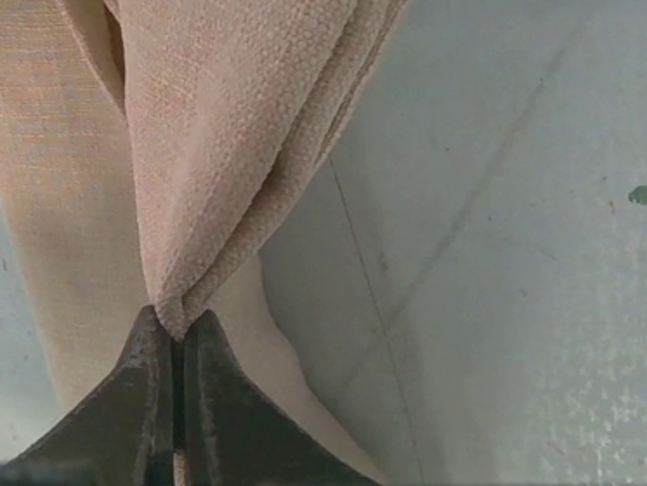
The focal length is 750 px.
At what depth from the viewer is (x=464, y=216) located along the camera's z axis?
18.0 centimetres

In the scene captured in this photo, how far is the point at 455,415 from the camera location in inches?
8.56

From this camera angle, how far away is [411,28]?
160 mm

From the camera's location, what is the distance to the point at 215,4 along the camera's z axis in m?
0.122

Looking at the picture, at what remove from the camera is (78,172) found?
0.656 feet

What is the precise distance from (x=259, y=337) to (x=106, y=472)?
0.144 meters

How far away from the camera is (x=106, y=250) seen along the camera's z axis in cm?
21.2

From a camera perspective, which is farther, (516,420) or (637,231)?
(516,420)

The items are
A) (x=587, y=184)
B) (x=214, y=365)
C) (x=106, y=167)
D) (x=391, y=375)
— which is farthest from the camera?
(x=391, y=375)

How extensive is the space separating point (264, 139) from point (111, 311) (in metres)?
0.123

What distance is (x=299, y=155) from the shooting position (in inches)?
4.81

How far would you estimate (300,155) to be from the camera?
0.400 ft

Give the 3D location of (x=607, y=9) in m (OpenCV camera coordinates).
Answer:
(0.050, -0.042, 0.145)

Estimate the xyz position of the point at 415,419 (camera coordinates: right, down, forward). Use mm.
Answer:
(25, 51, 225)

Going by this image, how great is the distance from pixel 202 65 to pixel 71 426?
6.6 centimetres

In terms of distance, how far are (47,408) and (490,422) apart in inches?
7.89

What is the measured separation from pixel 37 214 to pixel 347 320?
0.313ft

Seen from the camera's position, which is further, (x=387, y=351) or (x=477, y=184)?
(x=387, y=351)

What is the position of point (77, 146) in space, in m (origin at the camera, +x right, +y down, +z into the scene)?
(-0.067, -0.026, 0.196)

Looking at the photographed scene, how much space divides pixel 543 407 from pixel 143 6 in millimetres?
141

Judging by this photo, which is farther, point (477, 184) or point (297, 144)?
point (477, 184)

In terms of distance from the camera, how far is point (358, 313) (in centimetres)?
21.1

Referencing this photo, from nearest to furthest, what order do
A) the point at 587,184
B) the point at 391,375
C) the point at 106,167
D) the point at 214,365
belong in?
the point at 214,365
the point at 587,184
the point at 106,167
the point at 391,375
